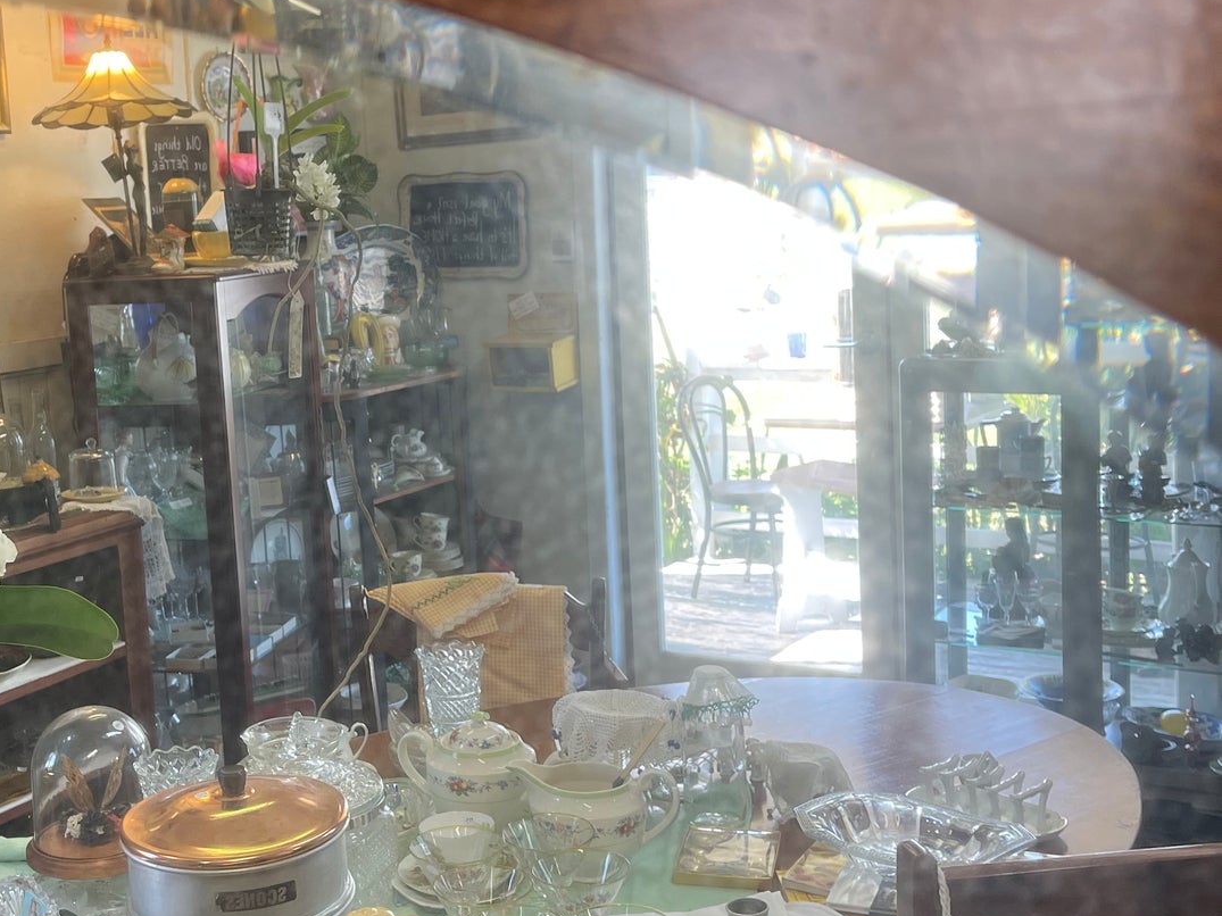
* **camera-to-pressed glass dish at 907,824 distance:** 166 cm
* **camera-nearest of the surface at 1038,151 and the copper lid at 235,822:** the surface at 1038,151
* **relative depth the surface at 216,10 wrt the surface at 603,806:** -111 cm
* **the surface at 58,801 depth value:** 208 cm
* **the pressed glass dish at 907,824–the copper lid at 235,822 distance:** 78 cm
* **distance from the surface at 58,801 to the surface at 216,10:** 155 cm
